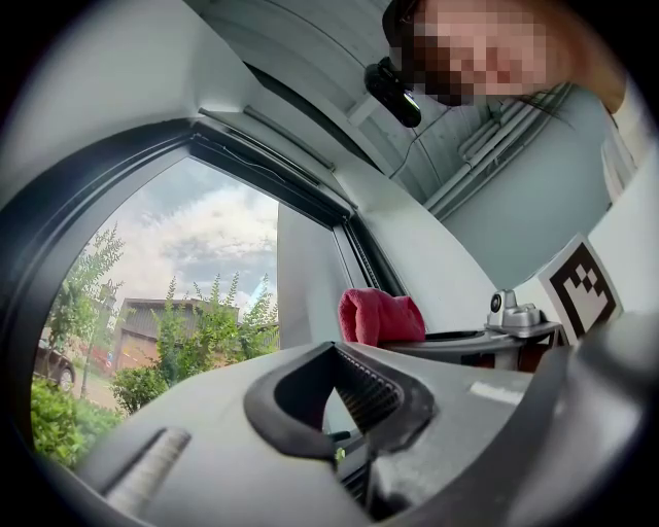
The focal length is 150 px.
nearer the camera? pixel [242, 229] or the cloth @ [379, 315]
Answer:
cloth @ [379, 315]
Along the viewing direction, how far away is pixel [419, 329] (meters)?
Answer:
0.130
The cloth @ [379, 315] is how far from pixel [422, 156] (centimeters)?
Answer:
213.5
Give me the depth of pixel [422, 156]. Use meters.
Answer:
1.458
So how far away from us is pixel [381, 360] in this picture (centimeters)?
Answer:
7.6
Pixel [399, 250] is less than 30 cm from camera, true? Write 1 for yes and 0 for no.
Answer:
0
